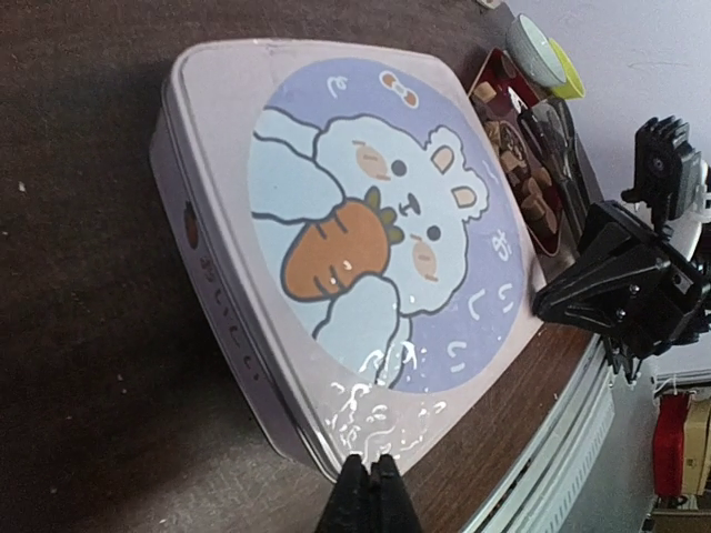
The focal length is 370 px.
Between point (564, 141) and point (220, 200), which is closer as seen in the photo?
point (220, 200)

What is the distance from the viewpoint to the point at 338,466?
0.371 ft

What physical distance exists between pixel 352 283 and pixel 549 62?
51.5 cm

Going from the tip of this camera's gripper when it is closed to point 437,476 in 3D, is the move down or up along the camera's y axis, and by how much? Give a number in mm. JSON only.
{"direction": "down", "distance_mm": 74}

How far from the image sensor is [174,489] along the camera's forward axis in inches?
4.99

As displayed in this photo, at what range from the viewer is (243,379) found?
14.2 centimetres

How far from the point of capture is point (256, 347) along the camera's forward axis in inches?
4.55

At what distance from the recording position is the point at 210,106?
0.361 feet

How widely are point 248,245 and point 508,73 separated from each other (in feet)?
1.371

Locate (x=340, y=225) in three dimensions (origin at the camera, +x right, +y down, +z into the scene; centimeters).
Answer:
(-0.9, -1.8, 13.2)

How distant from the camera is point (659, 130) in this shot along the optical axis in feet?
0.471

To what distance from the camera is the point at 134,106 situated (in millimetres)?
148

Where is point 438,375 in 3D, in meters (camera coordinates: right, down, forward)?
(0.030, 0.041, 0.149)

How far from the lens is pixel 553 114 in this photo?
0.319 metres

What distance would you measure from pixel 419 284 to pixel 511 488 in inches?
8.72

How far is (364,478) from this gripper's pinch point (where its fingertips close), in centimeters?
1.3

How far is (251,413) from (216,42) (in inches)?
6.13

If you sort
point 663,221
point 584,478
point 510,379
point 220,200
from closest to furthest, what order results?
point 220,200 < point 663,221 < point 510,379 < point 584,478

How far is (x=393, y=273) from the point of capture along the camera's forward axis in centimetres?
14.3

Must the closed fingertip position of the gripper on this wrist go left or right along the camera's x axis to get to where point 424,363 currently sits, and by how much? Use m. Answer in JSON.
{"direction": "right", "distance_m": 0.023}

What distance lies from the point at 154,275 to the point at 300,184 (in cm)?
7.7

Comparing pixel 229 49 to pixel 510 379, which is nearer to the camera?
pixel 229 49

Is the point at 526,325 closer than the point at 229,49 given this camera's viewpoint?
No

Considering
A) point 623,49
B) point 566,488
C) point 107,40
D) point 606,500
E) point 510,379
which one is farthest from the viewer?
point 623,49

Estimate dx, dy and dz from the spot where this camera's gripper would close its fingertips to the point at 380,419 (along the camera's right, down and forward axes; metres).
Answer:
(0.004, -0.002, 0.034)

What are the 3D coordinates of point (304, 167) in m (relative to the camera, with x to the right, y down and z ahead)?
(-0.021, -0.039, 0.127)

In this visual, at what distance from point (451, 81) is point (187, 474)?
25.5cm
